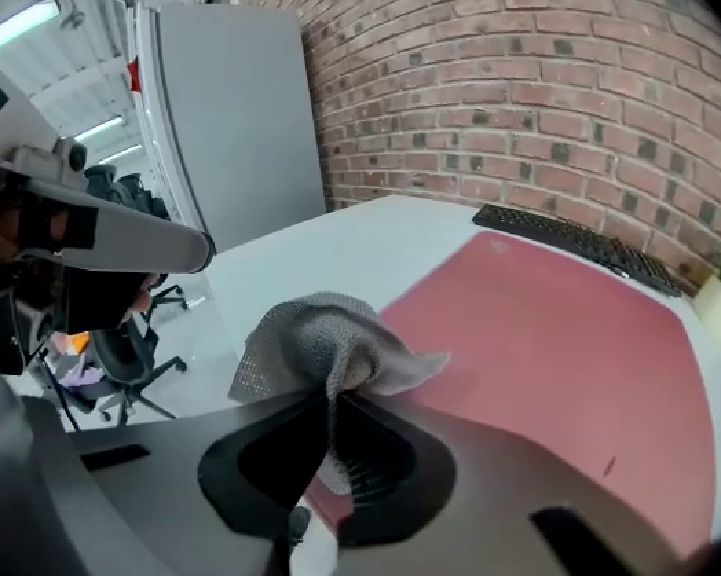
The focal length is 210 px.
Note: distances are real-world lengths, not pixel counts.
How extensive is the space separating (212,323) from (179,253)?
1456 mm

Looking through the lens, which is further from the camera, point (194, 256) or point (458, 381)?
point (458, 381)

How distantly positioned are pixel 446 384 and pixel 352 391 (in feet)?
0.26

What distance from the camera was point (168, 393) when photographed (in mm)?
757

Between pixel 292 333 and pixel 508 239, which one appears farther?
pixel 508 239

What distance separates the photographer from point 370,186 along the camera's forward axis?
0.71 metres

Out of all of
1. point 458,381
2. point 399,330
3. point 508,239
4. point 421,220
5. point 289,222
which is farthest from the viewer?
point 289,222

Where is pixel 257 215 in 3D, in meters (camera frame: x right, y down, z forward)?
(-0.349, -0.252, 0.634)

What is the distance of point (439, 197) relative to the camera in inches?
22.11

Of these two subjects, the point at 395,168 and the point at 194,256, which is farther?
the point at 395,168

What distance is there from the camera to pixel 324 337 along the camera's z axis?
111 mm

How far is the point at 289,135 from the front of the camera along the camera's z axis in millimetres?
596

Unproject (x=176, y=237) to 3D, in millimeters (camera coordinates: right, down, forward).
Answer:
(-94, -26, 81)

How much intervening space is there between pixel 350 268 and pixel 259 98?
674 mm

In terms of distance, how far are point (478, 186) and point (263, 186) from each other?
65.2cm

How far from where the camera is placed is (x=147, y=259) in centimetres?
7.2

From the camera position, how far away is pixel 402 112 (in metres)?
0.49

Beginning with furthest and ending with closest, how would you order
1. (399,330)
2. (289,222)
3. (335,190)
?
(335,190) → (289,222) → (399,330)

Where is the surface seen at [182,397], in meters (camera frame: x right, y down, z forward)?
(-0.882, 0.571, 0.753)

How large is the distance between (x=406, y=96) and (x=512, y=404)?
0.70 m

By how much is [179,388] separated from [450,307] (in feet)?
4.26

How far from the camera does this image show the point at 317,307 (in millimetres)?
118

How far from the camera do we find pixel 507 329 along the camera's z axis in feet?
0.57
